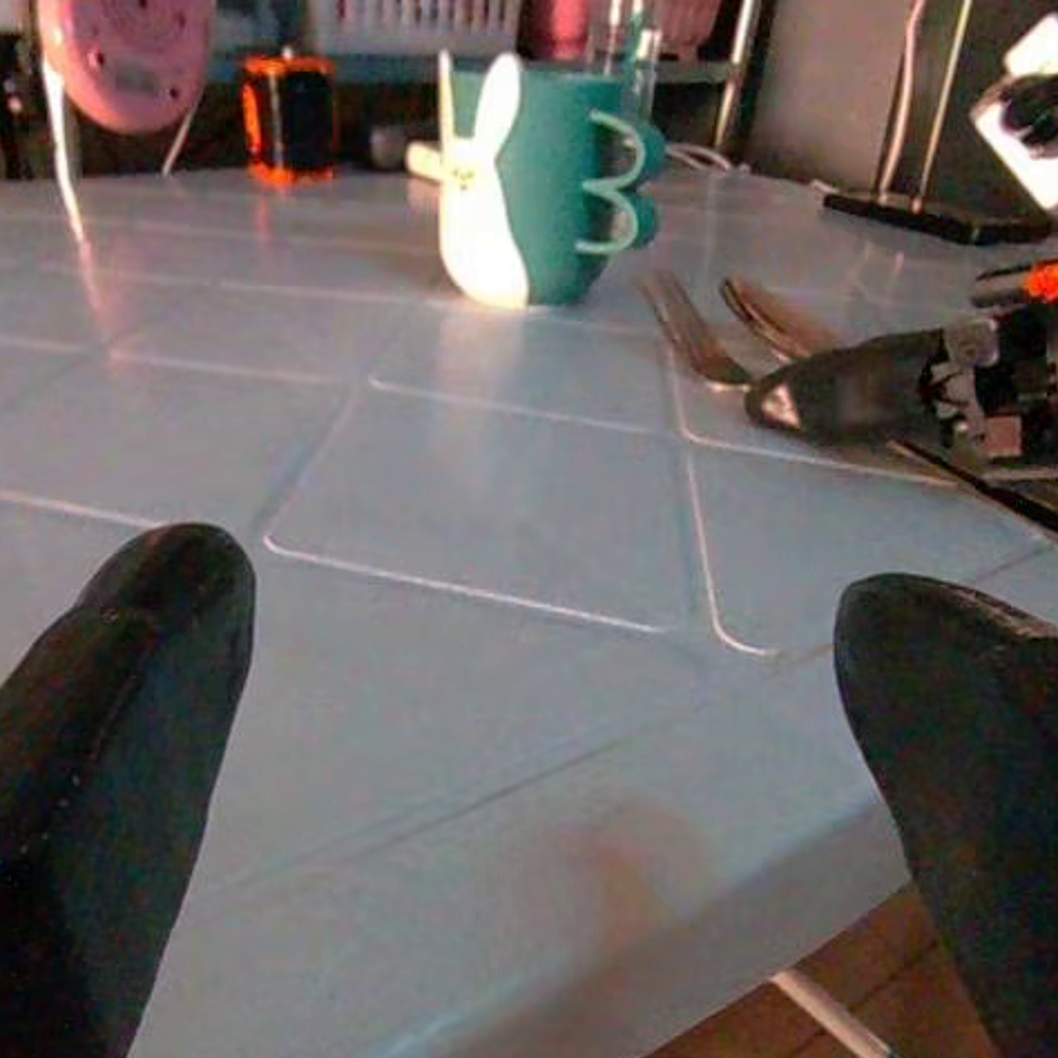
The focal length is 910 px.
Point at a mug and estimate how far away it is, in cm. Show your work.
Pixel: (536, 206)
Edge pixels: (550, 70), (550, 302)
Apparent size = 302 − 70 = 232 px
Physical size ≈ 9.2 cm
Depth = focal length × physical size ÷ apparent size = 910 × 9.2 ÷ 232 = 36.1 cm
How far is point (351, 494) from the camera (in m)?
0.251
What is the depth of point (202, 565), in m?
0.089
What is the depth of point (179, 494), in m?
0.246
